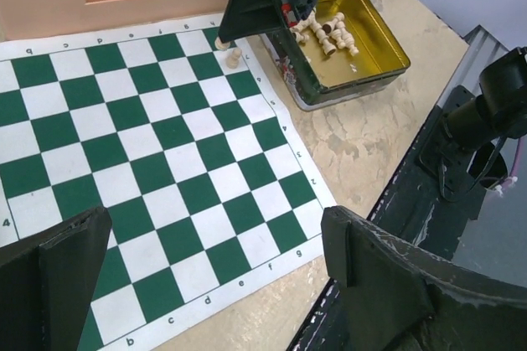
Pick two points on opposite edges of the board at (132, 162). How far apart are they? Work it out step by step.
Physical span: about 33.3 cm
Endpoints: (66, 36), (212, 314)
Apparent span = sqrt((212 - 66)^2 + (314 - 36)^2) = 314 px
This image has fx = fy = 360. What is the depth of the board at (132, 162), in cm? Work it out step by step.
Depth = focal length * physical span / apparent span = 360 * 33.3 / 314 = 38.2 cm
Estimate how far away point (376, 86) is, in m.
0.507
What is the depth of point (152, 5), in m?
0.425
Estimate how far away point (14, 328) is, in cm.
8.4
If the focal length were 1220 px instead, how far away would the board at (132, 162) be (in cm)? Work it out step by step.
Depth = focal length * physical span / apparent span = 1220 * 33.3 / 314 = 129.4 cm
